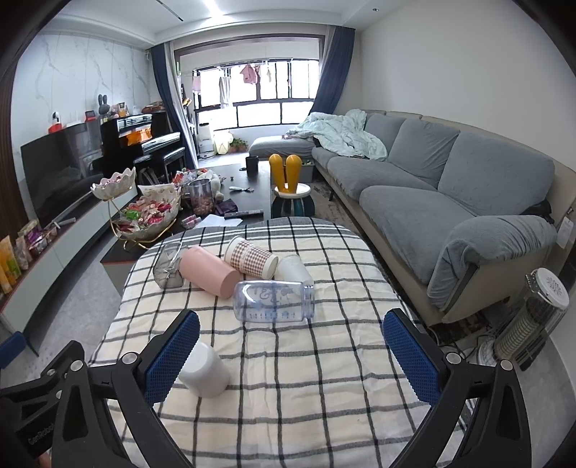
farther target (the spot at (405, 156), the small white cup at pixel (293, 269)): spot at (405, 156)
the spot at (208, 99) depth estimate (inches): 144
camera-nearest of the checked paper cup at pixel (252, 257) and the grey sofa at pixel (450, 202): checked paper cup
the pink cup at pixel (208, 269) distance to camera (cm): 38
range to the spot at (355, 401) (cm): 24
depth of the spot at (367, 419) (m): 0.21
